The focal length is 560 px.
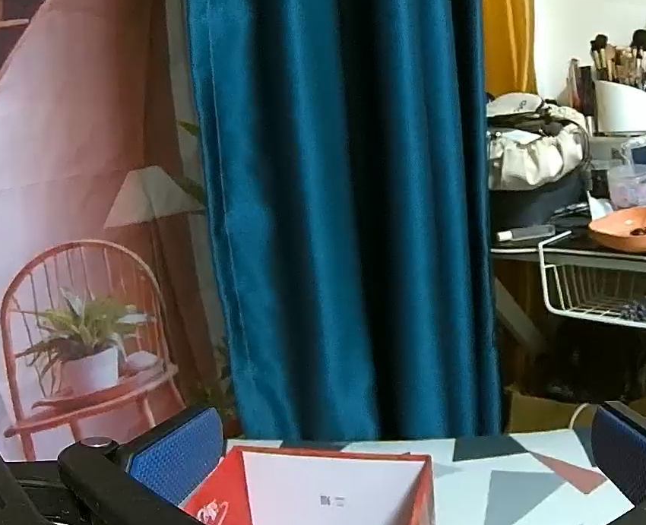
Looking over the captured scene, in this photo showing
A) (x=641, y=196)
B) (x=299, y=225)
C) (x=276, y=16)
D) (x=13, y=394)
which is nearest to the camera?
(x=276, y=16)

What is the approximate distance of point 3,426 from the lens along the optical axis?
106.1cm

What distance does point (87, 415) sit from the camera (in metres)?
1.208

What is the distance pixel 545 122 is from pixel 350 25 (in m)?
0.431

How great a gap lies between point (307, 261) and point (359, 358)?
174mm

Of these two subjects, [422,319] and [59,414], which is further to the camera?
[59,414]

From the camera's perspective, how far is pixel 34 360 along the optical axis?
111.9cm

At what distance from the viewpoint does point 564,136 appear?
95.3 cm

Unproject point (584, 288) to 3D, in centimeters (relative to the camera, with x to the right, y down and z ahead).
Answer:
(44.7, 4.4, 90.3)

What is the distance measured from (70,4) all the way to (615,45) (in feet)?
3.984

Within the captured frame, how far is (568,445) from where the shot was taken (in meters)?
0.742

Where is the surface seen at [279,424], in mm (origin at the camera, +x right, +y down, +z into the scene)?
(-76, 264, 910)

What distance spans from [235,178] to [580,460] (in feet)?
2.028

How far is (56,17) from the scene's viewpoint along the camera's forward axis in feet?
3.555

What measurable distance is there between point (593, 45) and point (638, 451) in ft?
4.044

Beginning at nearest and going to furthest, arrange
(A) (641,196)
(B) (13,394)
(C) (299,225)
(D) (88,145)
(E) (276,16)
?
(E) (276,16), (C) (299,225), (A) (641,196), (B) (13,394), (D) (88,145)

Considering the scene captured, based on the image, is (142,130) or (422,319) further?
(142,130)

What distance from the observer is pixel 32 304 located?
1113 mm

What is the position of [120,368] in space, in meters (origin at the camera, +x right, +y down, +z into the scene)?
(-0.482, 0.243, 1.266)

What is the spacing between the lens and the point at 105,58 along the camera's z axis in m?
1.183

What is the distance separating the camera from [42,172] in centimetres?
111.1

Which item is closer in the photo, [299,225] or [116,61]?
[299,225]

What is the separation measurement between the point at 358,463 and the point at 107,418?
0.871 m
